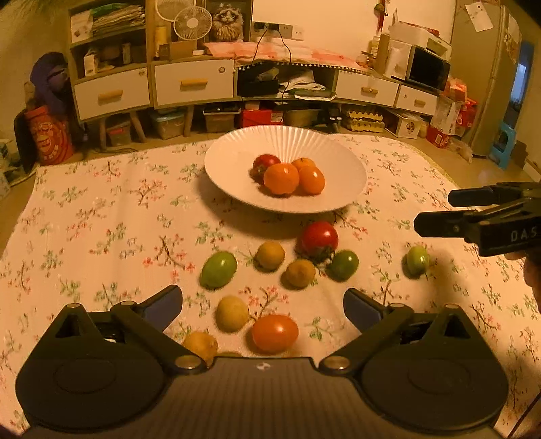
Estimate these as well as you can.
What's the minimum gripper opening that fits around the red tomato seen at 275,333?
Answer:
around 3.5 cm
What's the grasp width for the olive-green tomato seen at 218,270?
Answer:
around 2.7 cm
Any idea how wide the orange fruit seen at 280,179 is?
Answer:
around 4.2 cm
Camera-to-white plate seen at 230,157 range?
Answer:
around 33.6 cm
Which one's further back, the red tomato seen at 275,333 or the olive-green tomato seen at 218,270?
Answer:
the olive-green tomato
